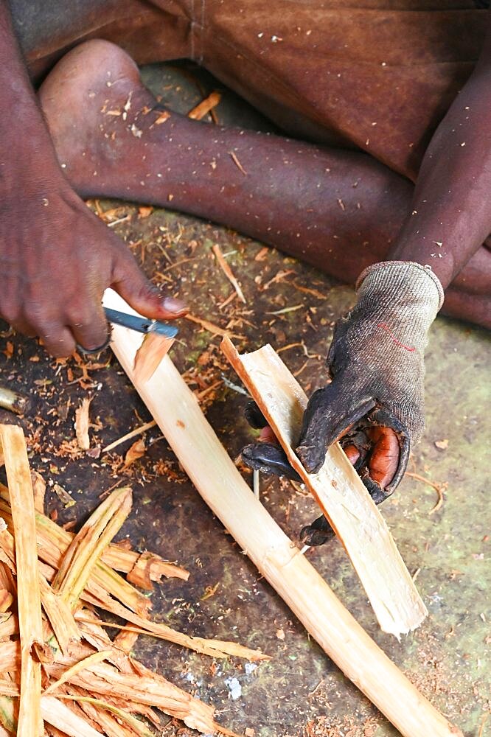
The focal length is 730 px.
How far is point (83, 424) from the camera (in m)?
2.412
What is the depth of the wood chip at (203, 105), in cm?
293.8
